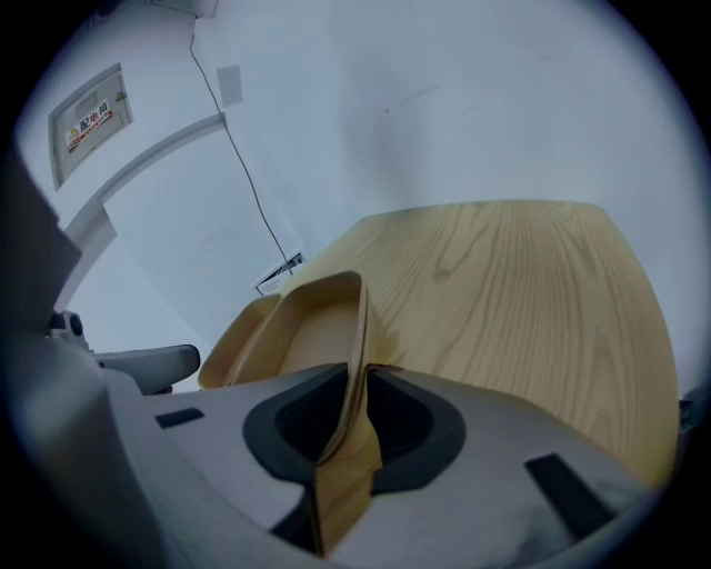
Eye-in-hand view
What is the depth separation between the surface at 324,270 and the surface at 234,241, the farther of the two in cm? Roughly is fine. 30cm.
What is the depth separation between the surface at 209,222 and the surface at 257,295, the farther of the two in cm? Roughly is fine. 20cm.
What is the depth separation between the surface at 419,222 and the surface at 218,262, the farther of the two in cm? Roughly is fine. 29cm.
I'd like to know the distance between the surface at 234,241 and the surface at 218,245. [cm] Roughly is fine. 8cm.
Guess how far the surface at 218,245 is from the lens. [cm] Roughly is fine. 60cm.
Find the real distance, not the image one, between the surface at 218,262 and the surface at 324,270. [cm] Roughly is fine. 61cm.
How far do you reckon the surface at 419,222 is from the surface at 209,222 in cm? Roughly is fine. 81cm.
